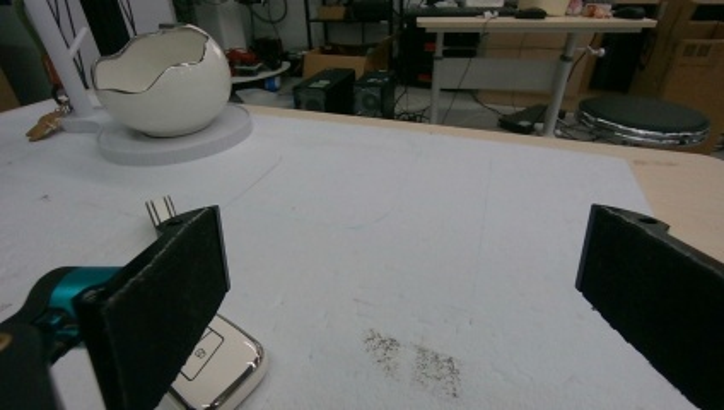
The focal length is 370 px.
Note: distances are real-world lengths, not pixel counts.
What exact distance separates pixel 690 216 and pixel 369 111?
161.8 cm

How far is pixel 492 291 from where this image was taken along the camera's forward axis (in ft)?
0.72

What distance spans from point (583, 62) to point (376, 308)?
94.19 inches

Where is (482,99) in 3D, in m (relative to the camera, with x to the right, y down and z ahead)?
(0.800, -0.693, 2.463)

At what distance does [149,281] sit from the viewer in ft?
0.21

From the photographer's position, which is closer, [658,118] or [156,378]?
[156,378]

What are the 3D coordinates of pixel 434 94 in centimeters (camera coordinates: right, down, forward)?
(35.6, -53.7, 182.2)

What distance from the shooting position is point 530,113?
2.09 metres

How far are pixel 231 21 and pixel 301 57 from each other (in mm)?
538

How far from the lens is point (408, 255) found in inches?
9.75

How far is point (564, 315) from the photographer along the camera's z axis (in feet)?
0.67

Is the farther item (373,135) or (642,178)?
(373,135)

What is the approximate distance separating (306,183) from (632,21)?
137.5 centimetres

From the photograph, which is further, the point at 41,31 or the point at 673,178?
the point at 41,31

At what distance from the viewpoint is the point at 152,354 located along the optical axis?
0.209 feet

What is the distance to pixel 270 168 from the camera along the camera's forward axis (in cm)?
36.0

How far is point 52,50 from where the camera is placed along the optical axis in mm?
425
